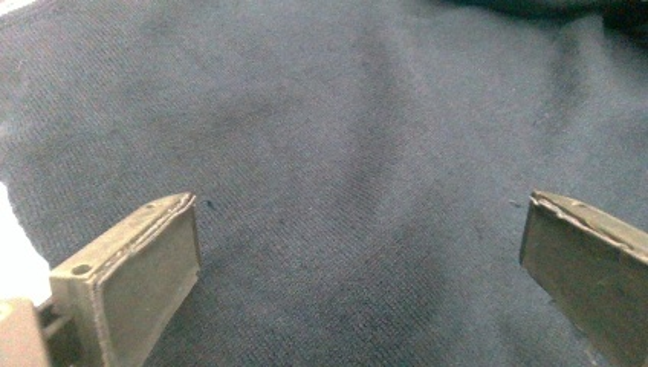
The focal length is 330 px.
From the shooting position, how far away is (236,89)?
0.161m

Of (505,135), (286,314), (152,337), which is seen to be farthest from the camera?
(505,135)

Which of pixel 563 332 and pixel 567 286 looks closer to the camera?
pixel 567 286

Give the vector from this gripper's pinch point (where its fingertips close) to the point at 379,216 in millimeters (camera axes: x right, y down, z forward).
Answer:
(13, 6, 21)

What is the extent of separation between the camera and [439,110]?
177 mm

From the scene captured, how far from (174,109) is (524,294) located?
16.4cm

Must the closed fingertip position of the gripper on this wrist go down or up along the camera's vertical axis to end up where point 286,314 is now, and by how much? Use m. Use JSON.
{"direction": "down", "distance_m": 0.035}

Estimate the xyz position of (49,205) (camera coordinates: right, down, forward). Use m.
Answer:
(-0.096, 0.008, 0.115)

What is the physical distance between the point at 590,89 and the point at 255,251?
0.234 m

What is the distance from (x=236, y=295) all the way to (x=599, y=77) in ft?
0.875

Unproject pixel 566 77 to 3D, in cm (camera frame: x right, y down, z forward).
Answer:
(16.0, -7.0, 21.7)

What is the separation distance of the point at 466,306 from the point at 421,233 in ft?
0.102

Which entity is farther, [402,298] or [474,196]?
[474,196]

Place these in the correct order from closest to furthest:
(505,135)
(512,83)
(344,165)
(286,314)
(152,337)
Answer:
(152,337) < (286,314) < (344,165) < (505,135) < (512,83)

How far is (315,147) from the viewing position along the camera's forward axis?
5.88 inches

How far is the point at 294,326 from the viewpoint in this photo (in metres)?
0.107

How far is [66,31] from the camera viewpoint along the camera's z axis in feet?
0.536

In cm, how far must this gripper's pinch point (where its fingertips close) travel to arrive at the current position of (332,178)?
3.0

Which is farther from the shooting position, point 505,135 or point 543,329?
point 505,135

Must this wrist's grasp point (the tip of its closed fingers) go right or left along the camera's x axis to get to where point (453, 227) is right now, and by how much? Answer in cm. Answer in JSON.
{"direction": "right", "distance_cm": 4.4}

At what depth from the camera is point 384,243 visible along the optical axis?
129mm

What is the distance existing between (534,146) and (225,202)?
15.8cm

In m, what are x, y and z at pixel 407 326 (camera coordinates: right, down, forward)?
(0.028, 0.049, 0.113)

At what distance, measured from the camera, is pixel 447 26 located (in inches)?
9.01

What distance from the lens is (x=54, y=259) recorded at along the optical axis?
4.01 inches

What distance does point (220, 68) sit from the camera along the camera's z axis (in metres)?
0.168
